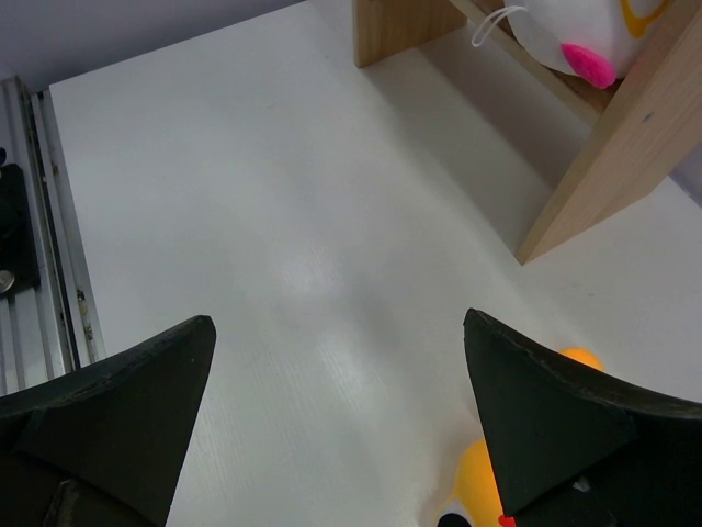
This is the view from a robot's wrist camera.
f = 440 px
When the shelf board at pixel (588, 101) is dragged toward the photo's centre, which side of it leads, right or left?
Left.
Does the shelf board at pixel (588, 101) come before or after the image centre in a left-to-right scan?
After.
